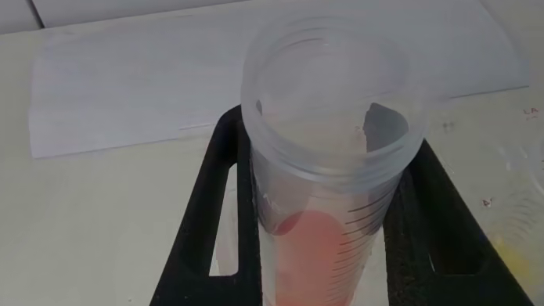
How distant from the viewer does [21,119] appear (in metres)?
0.30

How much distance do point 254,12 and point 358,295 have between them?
0.21 metres

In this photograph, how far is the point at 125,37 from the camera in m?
0.33

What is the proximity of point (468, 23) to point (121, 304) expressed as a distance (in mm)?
277

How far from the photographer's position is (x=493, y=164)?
0.908 ft

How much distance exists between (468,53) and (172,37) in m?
0.19

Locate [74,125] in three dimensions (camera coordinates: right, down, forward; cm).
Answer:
(-11.4, -1.6, 29.2)

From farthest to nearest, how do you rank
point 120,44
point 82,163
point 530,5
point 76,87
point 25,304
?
point 530,5, point 120,44, point 76,87, point 82,163, point 25,304

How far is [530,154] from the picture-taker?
27.9cm

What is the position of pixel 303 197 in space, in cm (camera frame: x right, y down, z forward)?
(0.6, 0.9, 9.8)

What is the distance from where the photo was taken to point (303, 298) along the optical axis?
137mm

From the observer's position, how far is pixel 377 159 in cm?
9.0

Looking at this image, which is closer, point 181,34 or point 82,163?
point 82,163

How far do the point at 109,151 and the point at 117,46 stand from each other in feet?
0.27

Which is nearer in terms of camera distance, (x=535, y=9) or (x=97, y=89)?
(x=97, y=89)

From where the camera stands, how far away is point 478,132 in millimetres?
290

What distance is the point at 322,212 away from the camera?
0.10 metres

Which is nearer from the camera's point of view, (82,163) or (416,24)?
(82,163)

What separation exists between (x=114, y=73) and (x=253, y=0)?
0.12m

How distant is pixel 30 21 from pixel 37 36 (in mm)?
14

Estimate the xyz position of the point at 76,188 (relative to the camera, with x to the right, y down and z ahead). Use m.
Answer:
(-0.105, 0.019, 0.271)

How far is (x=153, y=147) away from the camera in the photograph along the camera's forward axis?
0.29 meters

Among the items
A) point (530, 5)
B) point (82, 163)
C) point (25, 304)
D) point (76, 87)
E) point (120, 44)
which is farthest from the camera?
point (530, 5)
